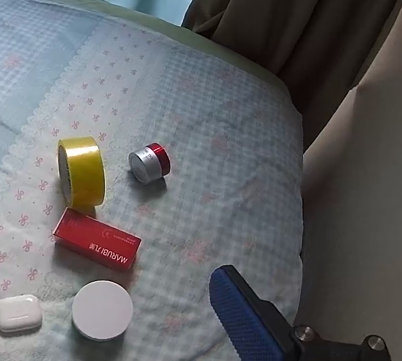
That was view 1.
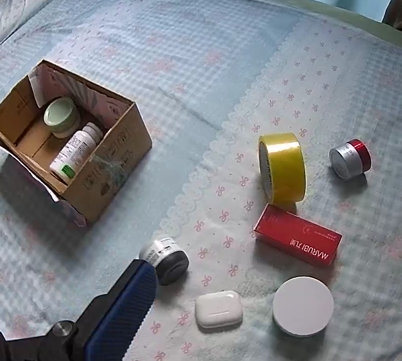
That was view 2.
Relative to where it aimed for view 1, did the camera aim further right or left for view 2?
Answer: left
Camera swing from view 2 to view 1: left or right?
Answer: right
